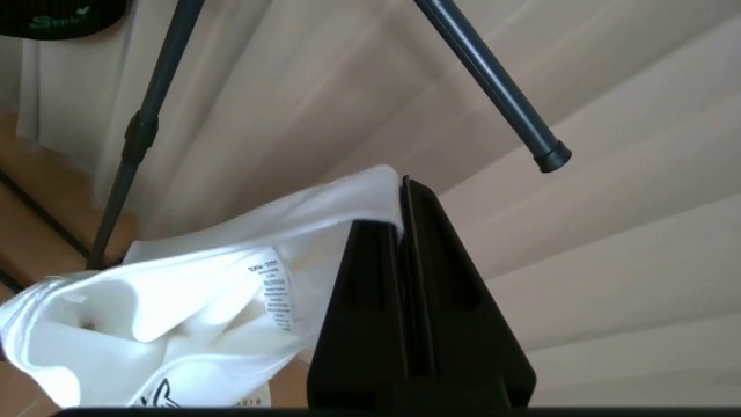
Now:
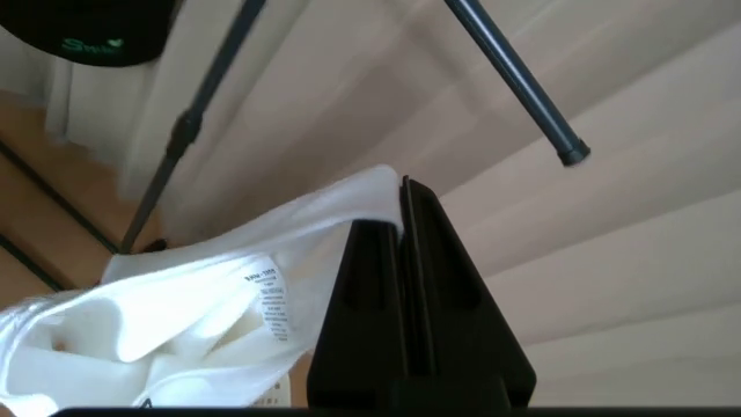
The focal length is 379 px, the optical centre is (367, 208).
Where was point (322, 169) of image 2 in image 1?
[302, 173]
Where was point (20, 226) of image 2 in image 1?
out of view
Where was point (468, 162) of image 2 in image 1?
[452, 165]
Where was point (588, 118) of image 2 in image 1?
[578, 118]
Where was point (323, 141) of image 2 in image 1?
[302, 143]
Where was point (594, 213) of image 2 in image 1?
[586, 219]
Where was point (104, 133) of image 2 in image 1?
[80, 136]
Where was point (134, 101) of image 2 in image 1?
[109, 102]
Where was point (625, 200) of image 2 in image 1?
[619, 205]
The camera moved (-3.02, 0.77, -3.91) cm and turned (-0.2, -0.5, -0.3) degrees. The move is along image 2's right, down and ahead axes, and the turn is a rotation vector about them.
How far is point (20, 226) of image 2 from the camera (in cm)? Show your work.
Same point in image 1: out of view, so can't triangulate
Estimated depth ≈ 103.0 cm
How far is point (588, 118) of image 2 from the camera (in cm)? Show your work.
Same point in image 1: (578, 118)
Lens distortion: small
With the camera's turn undone = (578, 118) rotated by (0.2, 0.5, 0.3) degrees = (583, 117)
Disparity in x = 583 - 588 = -5 px, too small to triangulate
Estimated depth ≈ 51.3 cm
